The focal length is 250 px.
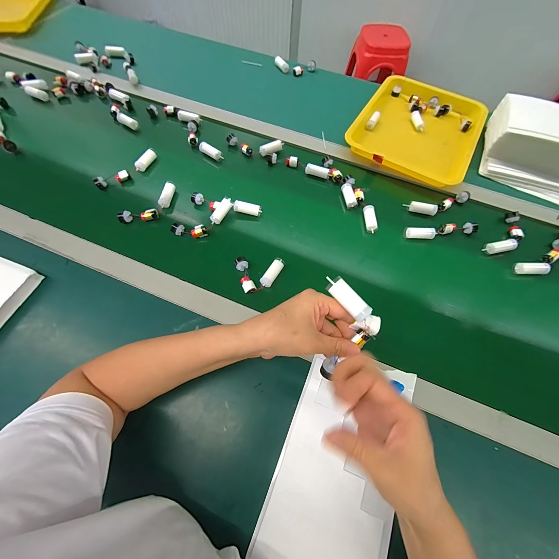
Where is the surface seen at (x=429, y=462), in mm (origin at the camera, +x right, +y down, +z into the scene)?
(115, 140, 193)

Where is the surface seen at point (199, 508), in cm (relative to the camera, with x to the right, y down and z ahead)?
(-9.9, 28.4, 31.4)

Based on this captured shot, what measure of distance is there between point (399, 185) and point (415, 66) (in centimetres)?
192.4

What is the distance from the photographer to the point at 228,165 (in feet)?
1.884

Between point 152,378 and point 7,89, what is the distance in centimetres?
90.5

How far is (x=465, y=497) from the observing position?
31.9cm

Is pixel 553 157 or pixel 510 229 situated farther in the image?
pixel 553 157

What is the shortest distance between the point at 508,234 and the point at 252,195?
519 mm

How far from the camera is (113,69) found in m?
0.712

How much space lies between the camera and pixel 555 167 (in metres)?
0.620

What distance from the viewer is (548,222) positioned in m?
0.507

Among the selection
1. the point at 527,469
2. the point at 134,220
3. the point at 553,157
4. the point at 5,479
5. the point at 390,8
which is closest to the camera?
the point at 5,479

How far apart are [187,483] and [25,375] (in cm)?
27.9

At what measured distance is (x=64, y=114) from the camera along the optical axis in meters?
0.675

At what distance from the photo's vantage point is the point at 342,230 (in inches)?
20.07

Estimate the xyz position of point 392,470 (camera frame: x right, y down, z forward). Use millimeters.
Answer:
(83, 140, 185)

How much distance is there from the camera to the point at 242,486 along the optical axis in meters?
0.317

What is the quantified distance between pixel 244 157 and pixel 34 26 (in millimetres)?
880

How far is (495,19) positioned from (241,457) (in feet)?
8.158

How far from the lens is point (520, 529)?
0.302m

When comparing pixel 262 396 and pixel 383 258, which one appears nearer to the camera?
pixel 262 396

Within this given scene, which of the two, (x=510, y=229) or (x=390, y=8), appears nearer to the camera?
(x=510, y=229)

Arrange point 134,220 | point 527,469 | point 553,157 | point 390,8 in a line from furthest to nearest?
point 390,8 → point 553,157 → point 134,220 → point 527,469
